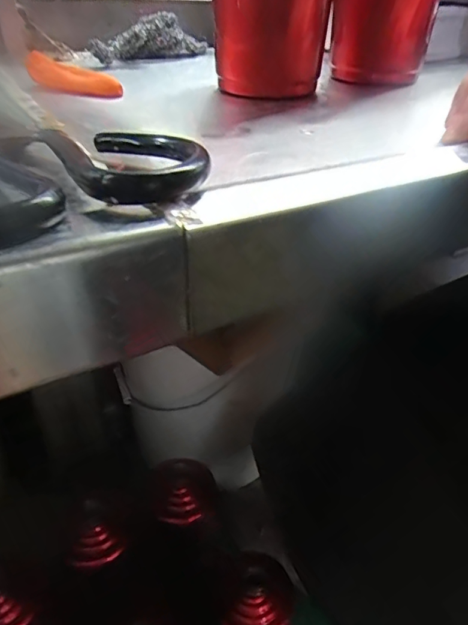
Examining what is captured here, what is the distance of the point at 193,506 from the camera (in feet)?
1.720

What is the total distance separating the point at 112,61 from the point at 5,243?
35.0cm

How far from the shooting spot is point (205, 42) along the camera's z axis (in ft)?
1.653

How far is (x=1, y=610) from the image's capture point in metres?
0.429

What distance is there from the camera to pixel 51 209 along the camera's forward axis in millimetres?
140

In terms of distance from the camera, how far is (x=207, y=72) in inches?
19.38

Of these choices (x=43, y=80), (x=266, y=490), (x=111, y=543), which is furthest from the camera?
(x=266, y=490)

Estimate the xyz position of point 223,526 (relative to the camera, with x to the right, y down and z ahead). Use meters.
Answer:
(-0.014, 0.277, 0.609)

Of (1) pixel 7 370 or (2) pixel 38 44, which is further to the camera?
(2) pixel 38 44

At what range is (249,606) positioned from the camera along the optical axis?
0.438 m

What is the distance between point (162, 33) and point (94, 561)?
0.515 m

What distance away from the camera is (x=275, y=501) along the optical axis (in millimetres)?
742

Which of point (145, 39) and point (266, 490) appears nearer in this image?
point (145, 39)

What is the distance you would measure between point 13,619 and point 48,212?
45.1 cm

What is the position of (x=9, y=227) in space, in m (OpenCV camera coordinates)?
(-0.061, -0.023, 0.133)

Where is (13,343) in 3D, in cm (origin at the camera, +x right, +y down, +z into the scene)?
(-6.2, 0.9, 13.6)

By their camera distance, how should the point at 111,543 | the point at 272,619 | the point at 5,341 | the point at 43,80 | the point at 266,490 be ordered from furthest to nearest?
1. the point at 266,490
2. the point at 111,543
3. the point at 272,619
4. the point at 43,80
5. the point at 5,341

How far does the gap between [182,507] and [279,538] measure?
0.305m

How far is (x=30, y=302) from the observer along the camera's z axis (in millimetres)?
132

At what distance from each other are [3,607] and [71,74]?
1.486 ft

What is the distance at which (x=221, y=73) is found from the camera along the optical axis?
35.2 centimetres
